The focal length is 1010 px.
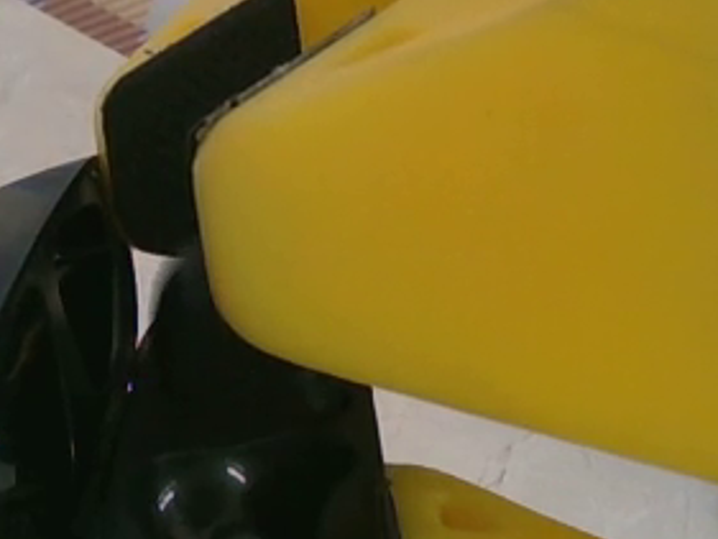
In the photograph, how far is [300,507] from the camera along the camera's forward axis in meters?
0.07

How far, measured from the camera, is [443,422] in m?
0.53

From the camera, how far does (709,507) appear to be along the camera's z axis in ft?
1.86

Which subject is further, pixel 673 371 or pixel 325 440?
pixel 325 440

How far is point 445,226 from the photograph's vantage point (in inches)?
2.26

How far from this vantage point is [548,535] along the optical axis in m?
0.08

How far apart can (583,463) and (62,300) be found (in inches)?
19.88

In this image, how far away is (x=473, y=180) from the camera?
56 mm

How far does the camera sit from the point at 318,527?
0.236ft

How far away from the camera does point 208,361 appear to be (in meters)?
0.08

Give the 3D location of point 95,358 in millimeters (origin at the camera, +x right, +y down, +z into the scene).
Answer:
(-21, 7, 80)

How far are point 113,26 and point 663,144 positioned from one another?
0.76m

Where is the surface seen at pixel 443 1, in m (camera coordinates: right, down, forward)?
(0.005, -0.016, 0.061)

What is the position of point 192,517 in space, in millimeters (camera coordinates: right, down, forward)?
(-11, 17, 70)

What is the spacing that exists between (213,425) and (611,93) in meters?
0.04

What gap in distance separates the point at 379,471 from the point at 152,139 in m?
0.04

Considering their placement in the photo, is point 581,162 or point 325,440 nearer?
point 581,162

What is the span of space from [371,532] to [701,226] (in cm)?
3.1

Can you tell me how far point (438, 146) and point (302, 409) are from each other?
0.099 ft

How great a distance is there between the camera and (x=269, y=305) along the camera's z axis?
6.3 centimetres

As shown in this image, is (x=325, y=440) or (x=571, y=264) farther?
(x=325, y=440)
